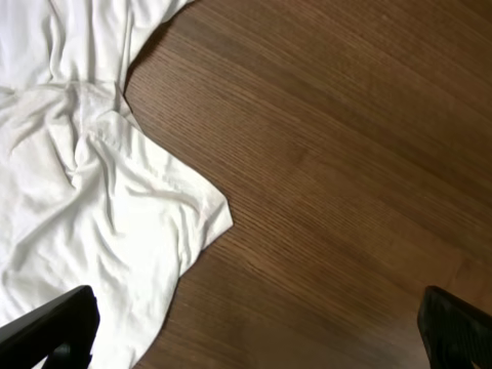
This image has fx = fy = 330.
(1) Range to the large white shirt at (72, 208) in mm? Return JSON.
Solution: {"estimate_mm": 216}
(2) How far to the side of the end effector does the large white shirt lie in mm? Return JSON. Positive means left.
Solution: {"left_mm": 123}
